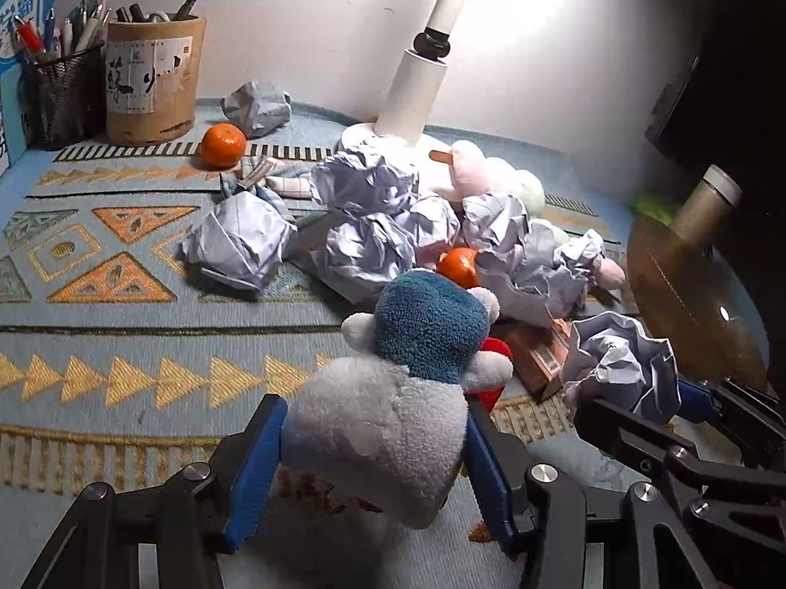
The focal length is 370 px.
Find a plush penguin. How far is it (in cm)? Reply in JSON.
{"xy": [390, 416], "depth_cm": 9.5}
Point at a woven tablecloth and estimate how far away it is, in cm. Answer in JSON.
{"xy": [94, 291], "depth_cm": 16.8}
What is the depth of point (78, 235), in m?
0.188
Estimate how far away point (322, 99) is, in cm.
37.2
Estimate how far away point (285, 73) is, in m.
0.337
